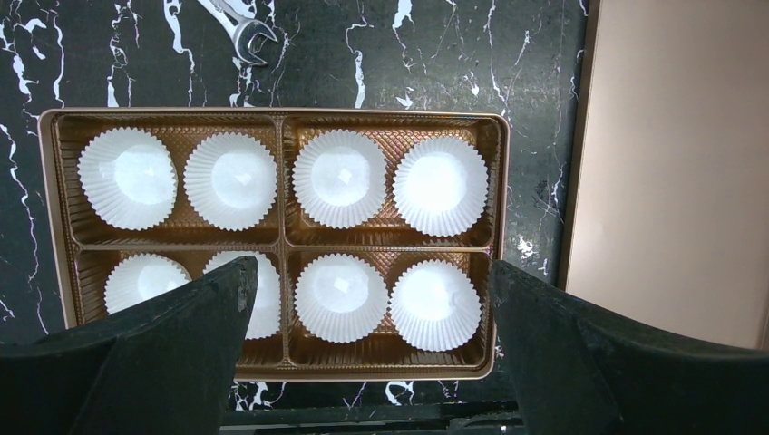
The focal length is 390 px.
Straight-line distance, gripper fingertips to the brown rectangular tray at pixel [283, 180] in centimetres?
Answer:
About 16.2 cm
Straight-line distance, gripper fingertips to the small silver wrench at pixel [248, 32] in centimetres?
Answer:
About 24.7 cm
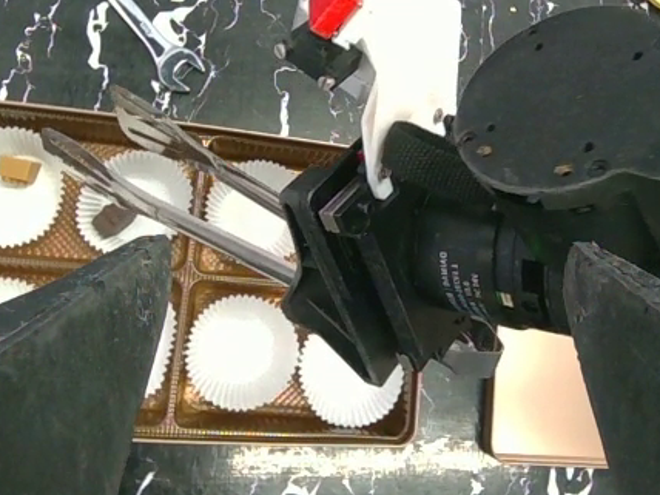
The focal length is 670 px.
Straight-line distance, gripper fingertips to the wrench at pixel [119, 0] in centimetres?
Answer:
About 42.5 cm
